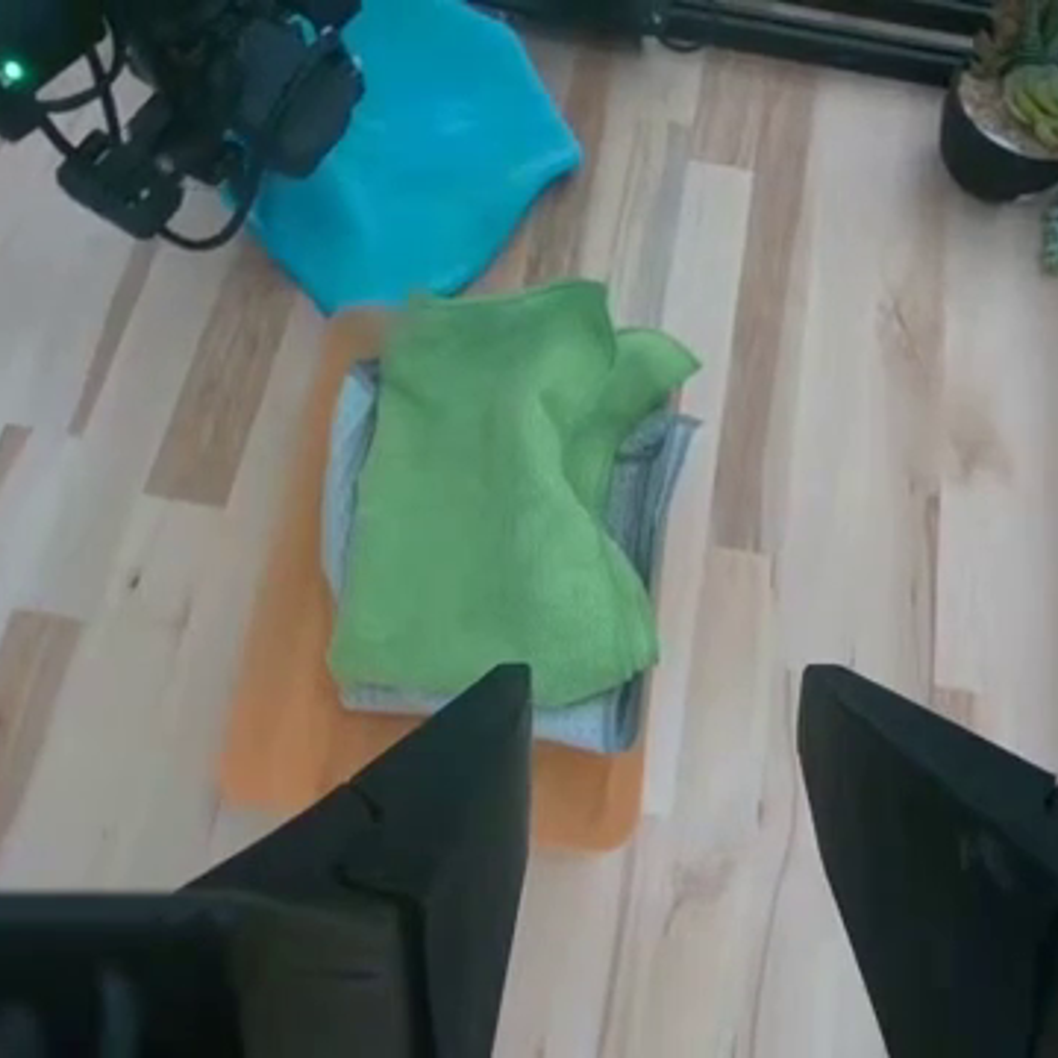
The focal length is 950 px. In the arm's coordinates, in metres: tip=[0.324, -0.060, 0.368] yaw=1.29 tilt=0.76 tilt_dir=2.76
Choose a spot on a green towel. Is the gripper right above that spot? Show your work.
Green towel: at (492, 577)
Spot straight below the gripper: (524, 870)
Offset right in the picture ~ -0.021 m
Offset up in the picture ~ 0.121 m
Picture right, in the arm's axes = (cos(yaw), sin(yaw)) = (cos(1.29), sin(1.29)) = (0.277, 0.961)
Picture up, in the arm's axes = (-sin(yaw), cos(yaw)) = (-0.961, 0.277)
Move = offset right * picture right + offset up * picture up = -0.021 * (0.277, 0.961) + 0.121 * (-0.961, 0.277) = (-0.122, 0.013) m
New position = tip + move = (0.324, -0.060) + (-0.122, 0.013) = (0.202, -0.047) m
Length of the move = sqrt((-0.122)**2 + 0.013**2) = 0.123 m
Lined up (within 0.02 m)? 0.123 >= 0.02, so no
